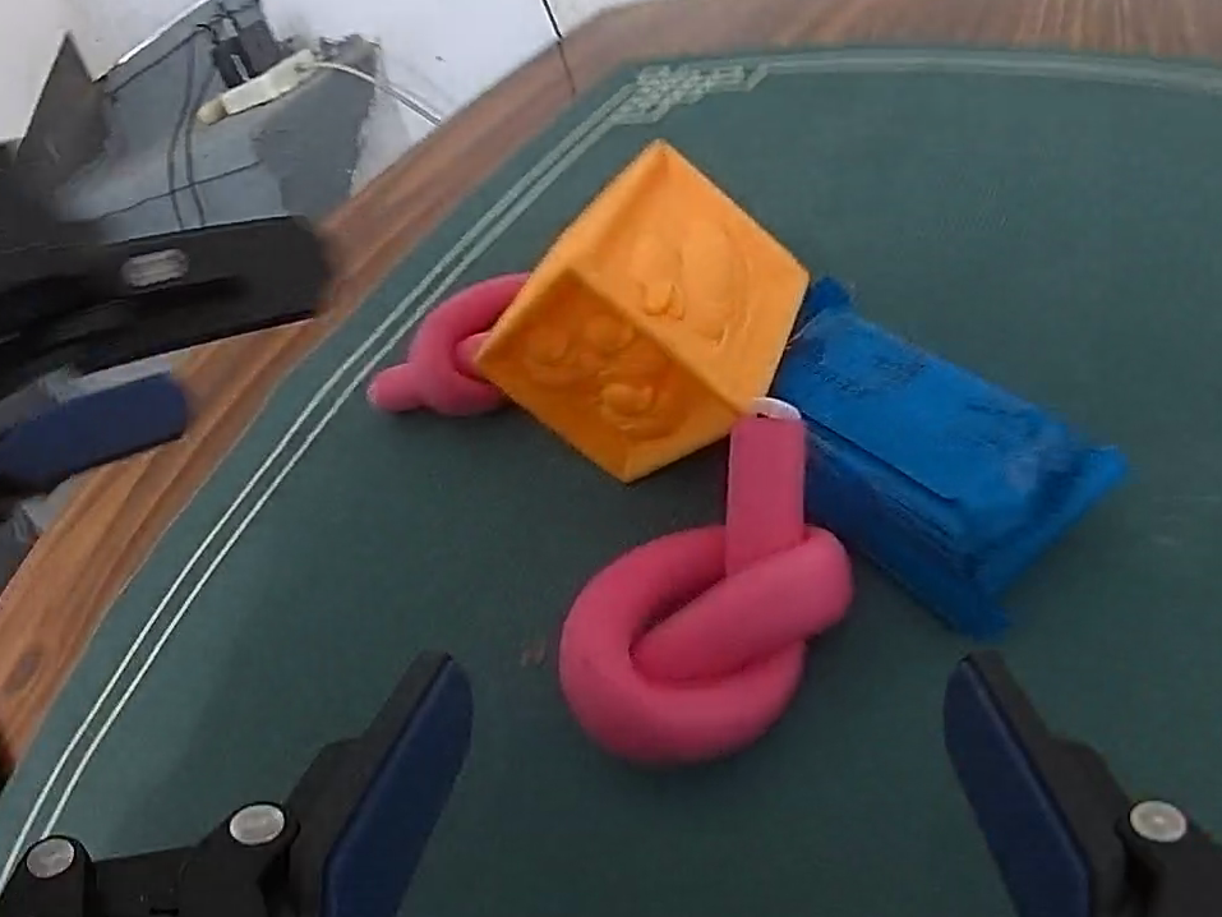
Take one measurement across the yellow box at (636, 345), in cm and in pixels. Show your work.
True span ~ 7.2 cm
Opposite edges: (559, 433), (749, 216)
Span in pixels = sqrt((749 - 559)**2 + (433 - 216)**2) = 288 px
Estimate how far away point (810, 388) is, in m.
0.188
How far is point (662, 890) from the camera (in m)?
0.137
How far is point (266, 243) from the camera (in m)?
0.115
